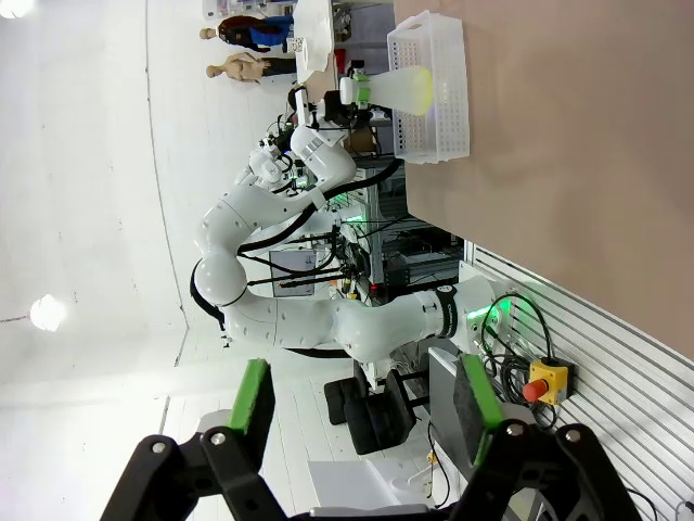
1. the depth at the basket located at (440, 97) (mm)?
roughly 640 mm
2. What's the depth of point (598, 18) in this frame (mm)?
roughly 337 mm
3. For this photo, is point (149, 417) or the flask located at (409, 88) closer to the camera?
the flask located at (409, 88)
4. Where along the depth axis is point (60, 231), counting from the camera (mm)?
roughly 3222 mm
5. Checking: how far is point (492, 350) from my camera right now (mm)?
roughly 907 mm
